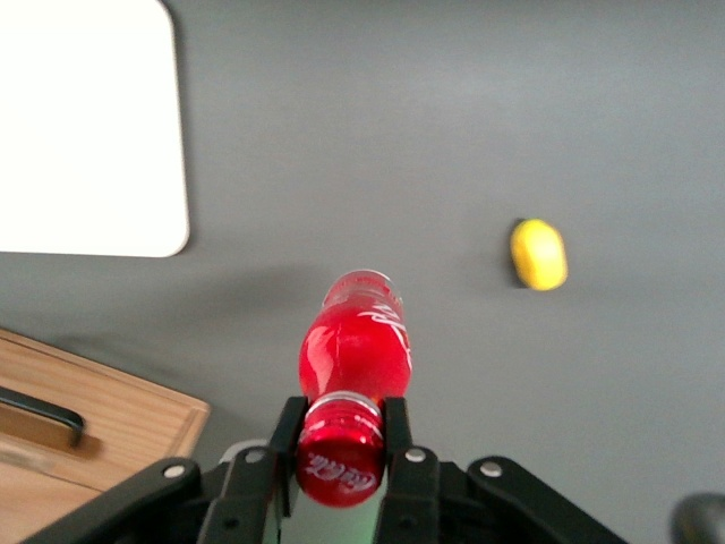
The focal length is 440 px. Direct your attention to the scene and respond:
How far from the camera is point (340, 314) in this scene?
0.603 feet

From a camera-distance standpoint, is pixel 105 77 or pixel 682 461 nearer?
pixel 105 77

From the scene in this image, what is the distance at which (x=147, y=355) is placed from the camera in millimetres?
529

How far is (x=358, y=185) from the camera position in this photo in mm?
481

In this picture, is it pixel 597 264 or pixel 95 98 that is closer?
pixel 95 98

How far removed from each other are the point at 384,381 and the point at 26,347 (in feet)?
1.716

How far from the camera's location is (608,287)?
54.2 centimetres

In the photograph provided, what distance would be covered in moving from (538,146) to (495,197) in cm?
7.1

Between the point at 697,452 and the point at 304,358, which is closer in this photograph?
the point at 304,358

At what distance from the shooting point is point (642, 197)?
50.6cm

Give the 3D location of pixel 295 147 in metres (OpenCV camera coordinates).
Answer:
(-0.077, -0.133, 0.463)

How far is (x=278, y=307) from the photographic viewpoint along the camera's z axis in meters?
0.521

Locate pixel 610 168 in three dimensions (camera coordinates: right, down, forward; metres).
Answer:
(0.276, -0.119, 0.493)

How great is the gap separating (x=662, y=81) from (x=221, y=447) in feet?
2.245

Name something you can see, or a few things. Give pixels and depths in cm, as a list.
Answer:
- coke bottle (351,351): 16.5 cm
- tray (91,125): 44.0 cm

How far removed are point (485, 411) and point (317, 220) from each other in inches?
13.54

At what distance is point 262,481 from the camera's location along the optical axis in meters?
0.099

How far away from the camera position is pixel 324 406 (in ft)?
0.424
